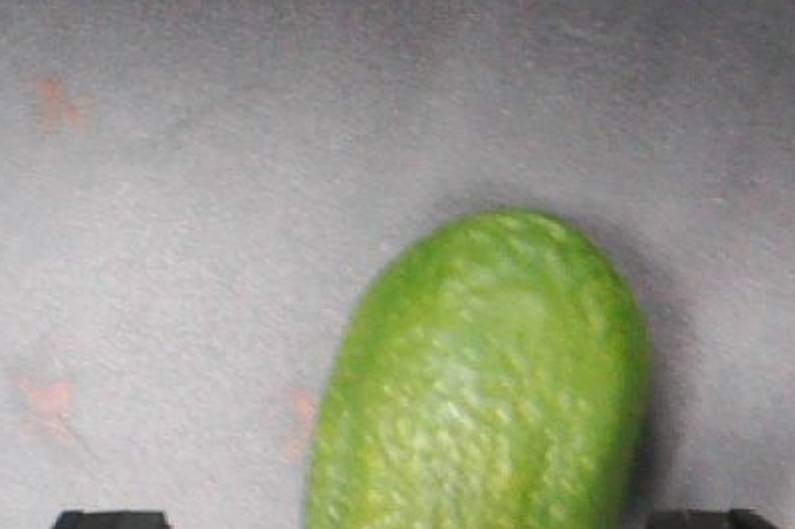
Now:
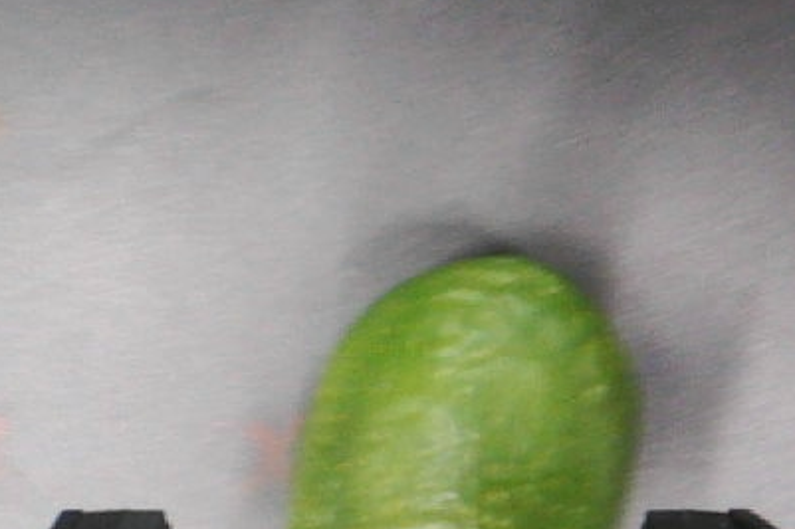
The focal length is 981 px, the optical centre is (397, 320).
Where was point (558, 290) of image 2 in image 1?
[562, 234]
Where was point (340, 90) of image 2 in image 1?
[378, 78]
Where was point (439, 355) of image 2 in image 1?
[449, 293]
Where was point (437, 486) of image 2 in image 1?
[439, 404]
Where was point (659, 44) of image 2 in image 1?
[670, 24]
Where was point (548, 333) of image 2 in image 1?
[551, 271]
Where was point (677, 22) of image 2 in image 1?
[686, 2]
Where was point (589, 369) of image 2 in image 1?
[591, 303]
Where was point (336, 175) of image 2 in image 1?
[373, 155]
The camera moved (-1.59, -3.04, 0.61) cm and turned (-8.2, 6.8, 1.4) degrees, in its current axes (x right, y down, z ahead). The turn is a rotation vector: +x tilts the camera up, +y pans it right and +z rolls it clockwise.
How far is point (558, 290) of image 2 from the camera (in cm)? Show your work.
Same point in image 1: (562, 234)
Lens distortion: small
Corrected for the turn = (562, 234) rotated by (8.2, -6.8, -1.4) degrees = (442, 89)
Shift in y = 89 - 290 = -201 px
Pixels from centre = 89 - 320 = -231 px
Depth = (focal length * move down - pixels from centre * move ahead) / shift = (981 * (-3.04) - (-231) * 0.61) / (-201) = (-2982.24 - (-140.91)) / (-201) = -2841.33 / (-201) = 14.1 cm
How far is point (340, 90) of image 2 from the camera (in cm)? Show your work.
Same point in image 1: (378, 78)
Lens distortion: small
Corrected for the turn = (378, 78) rotated by (8.2, -6.8, -1.4) degrees = (249, -79)
Shift in y = -79 - 90 = -169 px
Pixels from centre = -79 - 320 = -399 px
Depth = (focal length * move down - pixels from centre * move ahead) / shift = (981 * (-3.04) - (-399) * 0.61) / (-169) = (-2982.24 - (-243.39)) / (-169) = -2738.85 / (-169) = 16.2 cm
